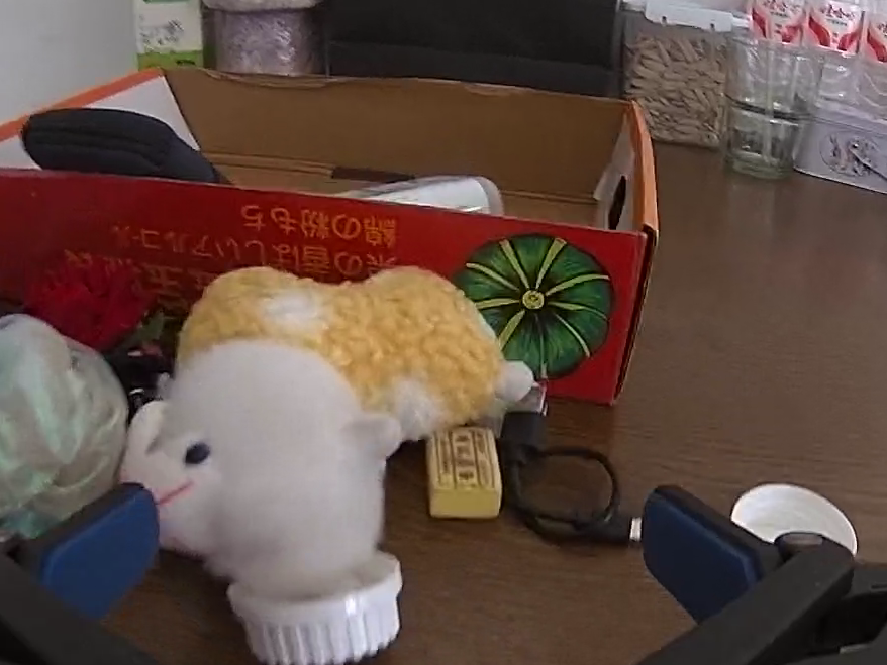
Set the gripper width for the yellow eraser at pixel (466, 483): how wide is it in millimetres? Just the number. Answer: 22
Could you check which is nearer to the camera, the red cardboard box at pixel (556, 273) or the yellow eraser at pixel (466, 483)? Answer: yellow eraser
Tell me the distance from the viewpoint to the plush toy at pixel (298, 383). [millimetres] Just the number. Answer: 186
